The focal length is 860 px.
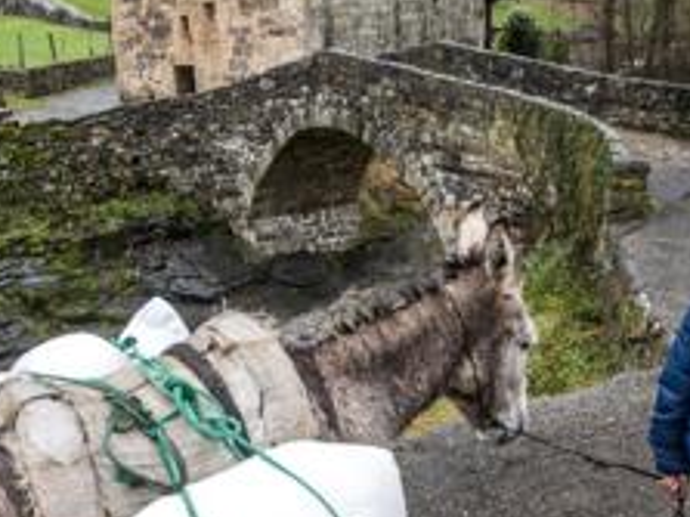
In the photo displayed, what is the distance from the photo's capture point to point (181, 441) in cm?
280

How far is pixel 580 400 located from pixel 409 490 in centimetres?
197

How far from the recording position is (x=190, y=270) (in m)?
17.5

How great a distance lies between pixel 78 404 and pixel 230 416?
54cm

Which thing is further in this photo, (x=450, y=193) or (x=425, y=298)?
(x=450, y=193)

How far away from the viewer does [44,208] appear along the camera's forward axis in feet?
55.6

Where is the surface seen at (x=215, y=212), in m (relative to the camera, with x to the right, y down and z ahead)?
(-2.87, -0.99, 18.31)

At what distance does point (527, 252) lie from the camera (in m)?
10.7

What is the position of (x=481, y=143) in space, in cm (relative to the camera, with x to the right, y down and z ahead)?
(181, -156, 1207)

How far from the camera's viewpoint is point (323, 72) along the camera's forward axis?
15.3 meters

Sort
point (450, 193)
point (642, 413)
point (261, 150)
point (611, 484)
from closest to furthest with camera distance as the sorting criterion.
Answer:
point (611, 484)
point (642, 413)
point (450, 193)
point (261, 150)

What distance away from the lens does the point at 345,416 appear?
3.52m

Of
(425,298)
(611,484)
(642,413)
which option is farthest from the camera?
(642,413)

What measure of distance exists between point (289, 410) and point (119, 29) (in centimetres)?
2132

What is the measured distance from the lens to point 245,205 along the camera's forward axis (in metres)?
18.0

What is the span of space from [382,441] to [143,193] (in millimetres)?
15285

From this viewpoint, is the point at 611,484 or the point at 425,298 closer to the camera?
the point at 425,298

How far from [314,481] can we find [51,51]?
3234 centimetres

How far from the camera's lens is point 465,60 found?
18.4 m

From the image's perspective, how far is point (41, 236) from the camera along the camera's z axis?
16470mm

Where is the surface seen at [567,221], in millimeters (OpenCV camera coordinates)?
(2594, -429, 10493)

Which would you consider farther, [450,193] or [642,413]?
[450,193]

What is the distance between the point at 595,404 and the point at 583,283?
118 inches
